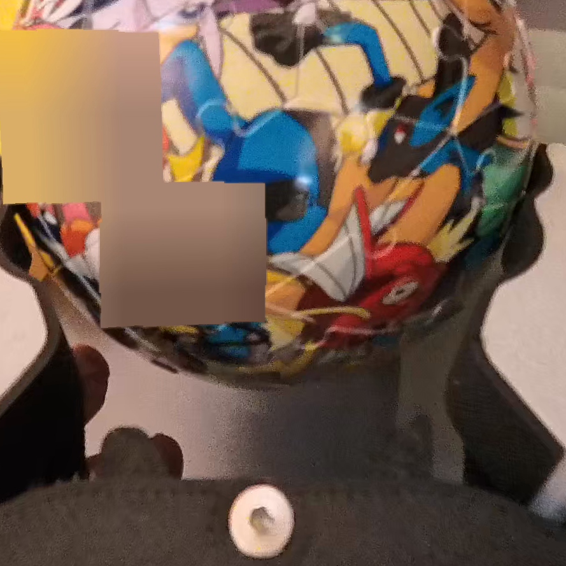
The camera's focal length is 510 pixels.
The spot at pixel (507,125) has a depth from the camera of 8.7cm.
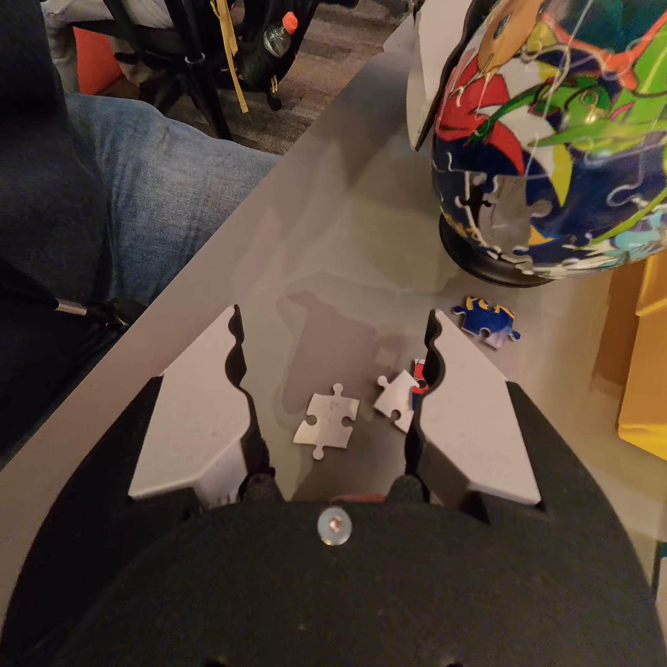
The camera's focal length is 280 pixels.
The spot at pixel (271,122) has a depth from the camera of 136.7cm.
